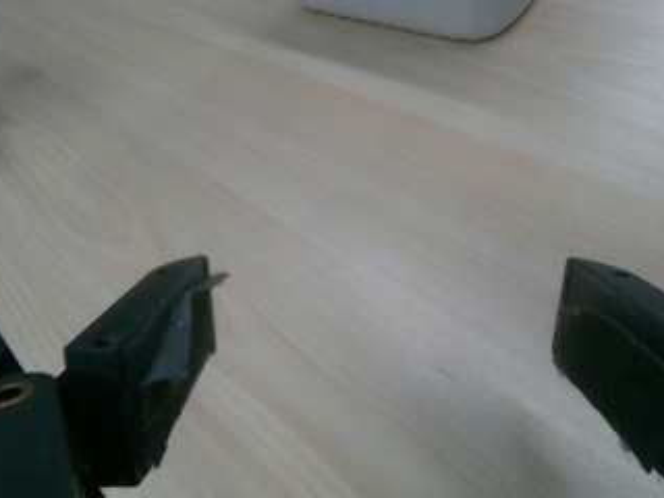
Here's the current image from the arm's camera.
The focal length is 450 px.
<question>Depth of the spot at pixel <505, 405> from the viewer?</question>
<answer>13.0 centimetres</answer>
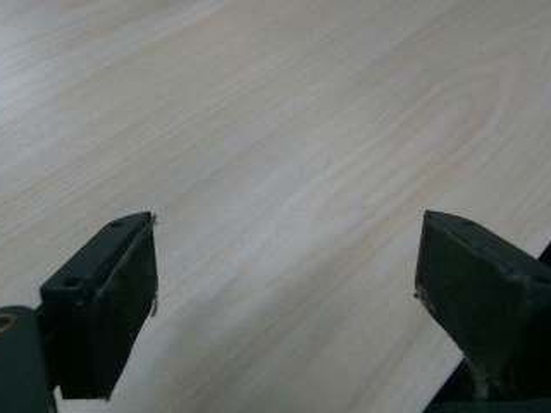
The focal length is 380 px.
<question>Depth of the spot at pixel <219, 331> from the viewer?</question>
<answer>12.2 centimetres</answer>
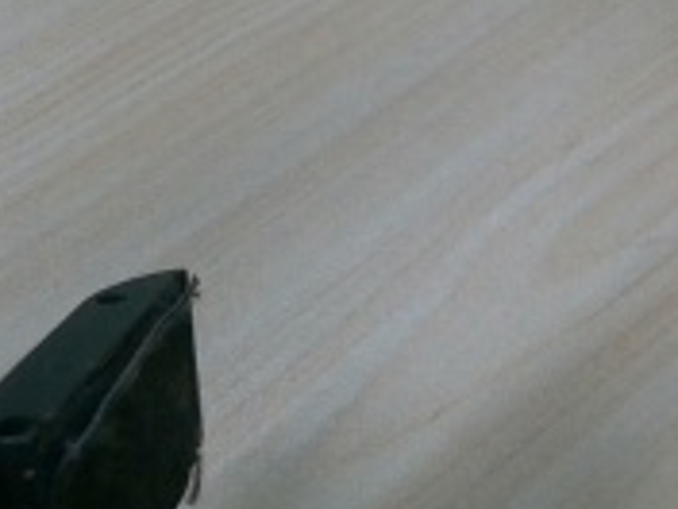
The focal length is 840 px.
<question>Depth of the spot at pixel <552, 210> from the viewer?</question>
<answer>14.4 centimetres</answer>
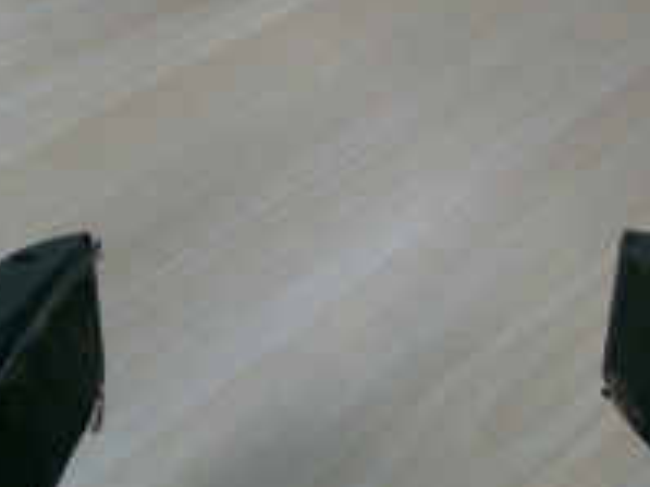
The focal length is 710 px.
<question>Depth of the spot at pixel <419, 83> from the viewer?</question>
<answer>20.1 centimetres</answer>
